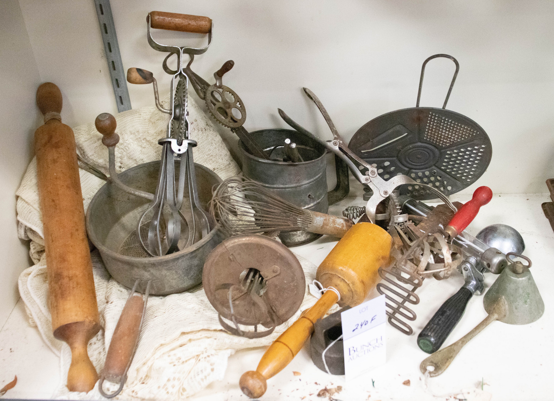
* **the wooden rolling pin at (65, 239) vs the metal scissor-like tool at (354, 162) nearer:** wooden rolling pin
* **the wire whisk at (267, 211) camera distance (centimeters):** 73.5
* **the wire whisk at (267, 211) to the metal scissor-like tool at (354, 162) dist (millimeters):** 162
